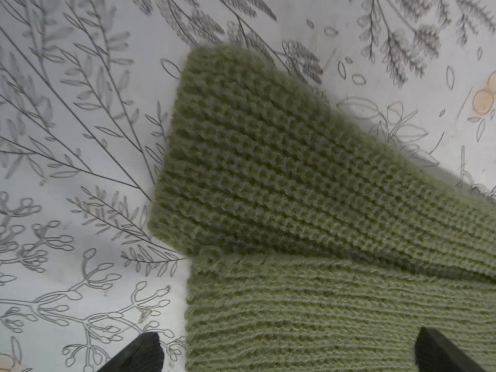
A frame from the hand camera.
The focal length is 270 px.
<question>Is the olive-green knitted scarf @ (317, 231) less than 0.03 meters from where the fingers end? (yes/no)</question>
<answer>no</answer>
